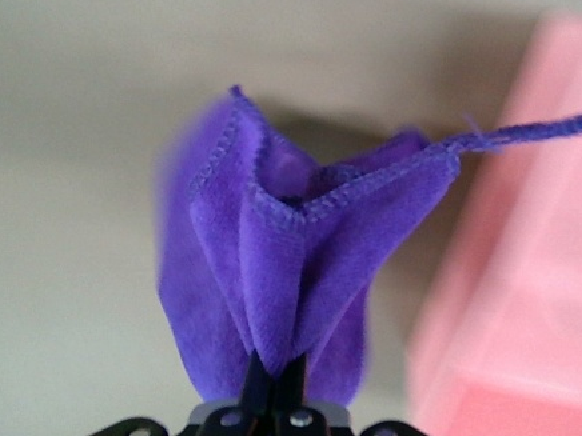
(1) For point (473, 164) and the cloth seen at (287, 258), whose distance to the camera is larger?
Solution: Point (473, 164) is the more distant one.
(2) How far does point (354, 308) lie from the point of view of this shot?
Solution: Point (354, 308) sits about 19.2 centimeters away.
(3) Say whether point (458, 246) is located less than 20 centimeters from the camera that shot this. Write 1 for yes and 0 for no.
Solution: 0
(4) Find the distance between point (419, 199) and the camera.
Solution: Its depth is about 18.4 centimeters.
